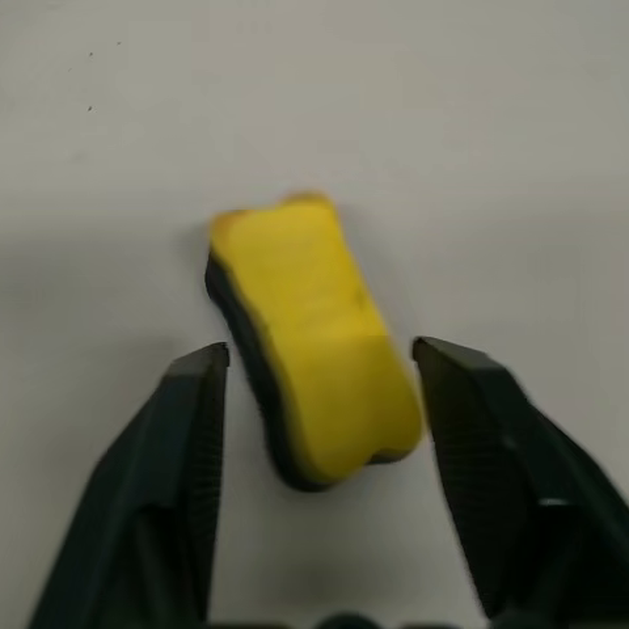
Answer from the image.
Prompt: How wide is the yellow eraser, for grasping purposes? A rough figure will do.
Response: About 3 centimetres, judging by the image.

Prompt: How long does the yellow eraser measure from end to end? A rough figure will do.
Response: About 6 centimetres.

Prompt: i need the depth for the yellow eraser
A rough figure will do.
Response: Maybe 11 centimetres.

